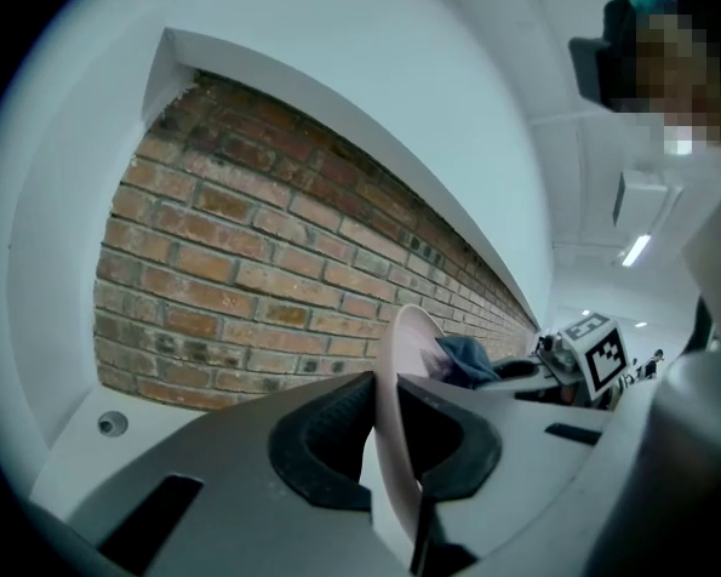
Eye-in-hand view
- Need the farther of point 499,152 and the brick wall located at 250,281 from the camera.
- point 499,152
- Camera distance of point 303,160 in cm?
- roughly 34.9 centimetres
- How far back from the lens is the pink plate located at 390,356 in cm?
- roughly 10.4 centimetres
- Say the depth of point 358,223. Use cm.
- roughly 44.5 centimetres
